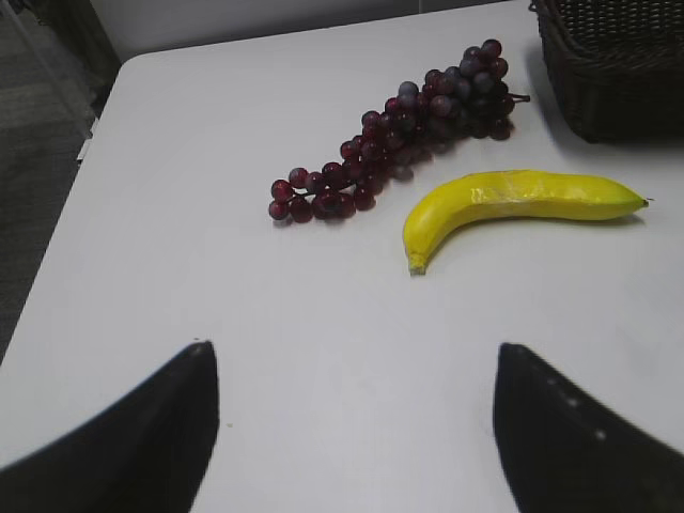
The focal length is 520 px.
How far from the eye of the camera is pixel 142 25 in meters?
0.635

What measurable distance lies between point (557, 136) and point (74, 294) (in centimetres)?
42.8

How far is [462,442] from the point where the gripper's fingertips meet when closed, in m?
0.224

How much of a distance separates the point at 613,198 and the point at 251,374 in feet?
0.923

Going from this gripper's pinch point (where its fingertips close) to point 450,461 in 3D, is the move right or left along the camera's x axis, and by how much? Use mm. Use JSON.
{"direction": "right", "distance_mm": 61}

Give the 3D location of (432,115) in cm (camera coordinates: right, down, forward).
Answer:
(7.6, -10.4, 44.5)

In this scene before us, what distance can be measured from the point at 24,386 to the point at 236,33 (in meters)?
0.457

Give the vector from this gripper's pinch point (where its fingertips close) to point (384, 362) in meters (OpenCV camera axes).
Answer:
(0.026, 0.048, 0.232)

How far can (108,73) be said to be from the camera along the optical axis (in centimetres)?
73.7

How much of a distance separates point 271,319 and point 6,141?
1829mm

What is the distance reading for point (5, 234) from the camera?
151.0cm

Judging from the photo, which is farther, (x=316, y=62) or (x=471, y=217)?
(x=316, y=62)

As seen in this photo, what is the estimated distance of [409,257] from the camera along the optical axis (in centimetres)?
38.4

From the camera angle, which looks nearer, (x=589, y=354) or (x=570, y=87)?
(x=589, y=354)

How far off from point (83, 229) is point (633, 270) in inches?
17.58

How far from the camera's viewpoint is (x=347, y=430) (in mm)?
329

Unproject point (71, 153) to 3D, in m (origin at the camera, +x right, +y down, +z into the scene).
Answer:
(-0.875, -0.277, 1.712)

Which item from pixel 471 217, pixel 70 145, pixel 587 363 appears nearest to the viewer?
pixel 587 363

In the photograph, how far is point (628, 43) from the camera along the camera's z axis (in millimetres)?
515

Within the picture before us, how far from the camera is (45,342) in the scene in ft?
1.320

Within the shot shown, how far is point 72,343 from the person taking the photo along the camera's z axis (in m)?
0.398

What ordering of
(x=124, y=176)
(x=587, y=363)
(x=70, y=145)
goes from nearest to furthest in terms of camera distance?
(x=587, y=363)
(x=124, y=176)
(x=70, y=145)

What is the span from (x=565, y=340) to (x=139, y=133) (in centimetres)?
44.8

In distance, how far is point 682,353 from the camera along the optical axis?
0.330 metres

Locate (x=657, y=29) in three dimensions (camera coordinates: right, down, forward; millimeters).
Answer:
(303, -201, 508)

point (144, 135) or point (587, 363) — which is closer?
point (587, 363)

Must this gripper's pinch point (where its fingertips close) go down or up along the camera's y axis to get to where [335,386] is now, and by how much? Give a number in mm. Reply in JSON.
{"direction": "down", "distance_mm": 62}
